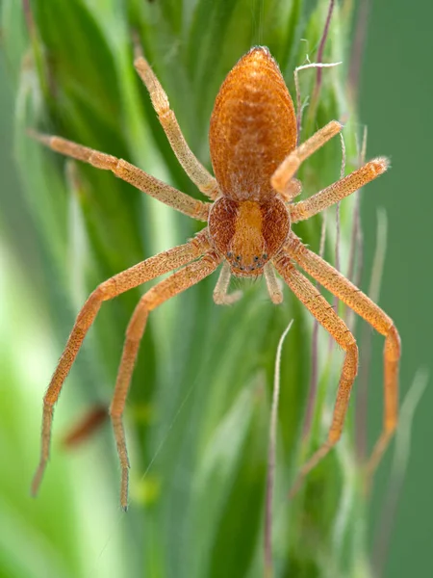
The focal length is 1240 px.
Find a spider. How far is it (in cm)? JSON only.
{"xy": [236, 235], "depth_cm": 3.5}
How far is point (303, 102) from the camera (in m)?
0.029
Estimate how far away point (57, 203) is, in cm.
3.3
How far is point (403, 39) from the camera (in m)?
0.040
